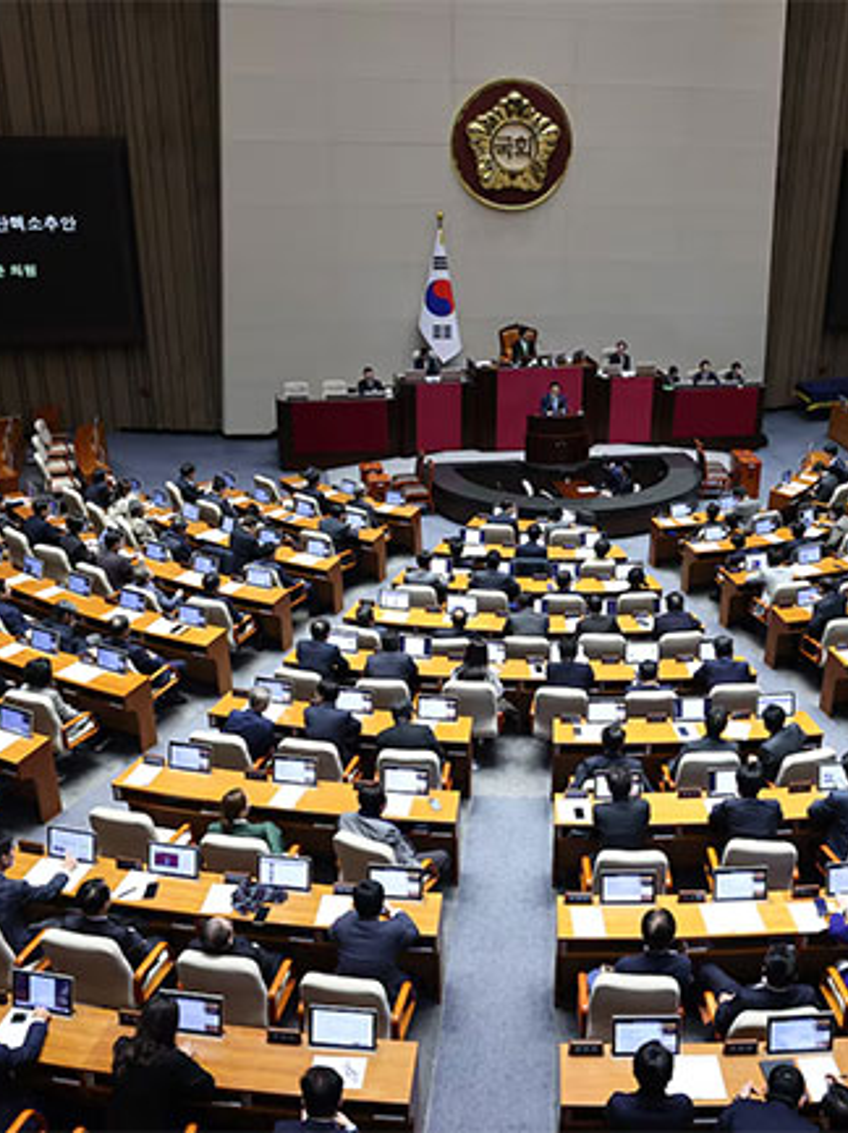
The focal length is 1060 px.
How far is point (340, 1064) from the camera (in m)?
5.367
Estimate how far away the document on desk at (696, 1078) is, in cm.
526.2
